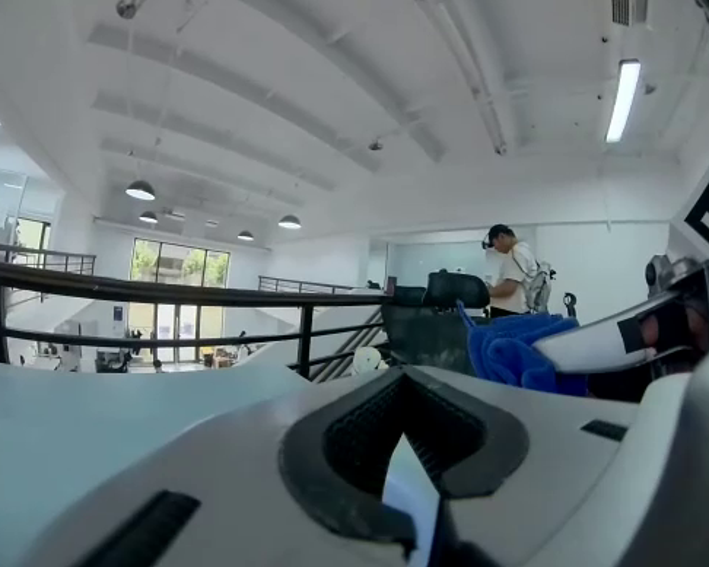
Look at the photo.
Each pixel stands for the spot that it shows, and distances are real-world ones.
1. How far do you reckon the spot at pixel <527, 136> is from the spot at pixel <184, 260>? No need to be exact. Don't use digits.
eight hundred twenty centimetres
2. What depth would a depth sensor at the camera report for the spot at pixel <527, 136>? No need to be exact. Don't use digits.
two hundred forty-seven centimetres
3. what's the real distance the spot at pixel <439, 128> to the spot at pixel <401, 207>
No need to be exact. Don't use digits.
one hundred seventy centimetres
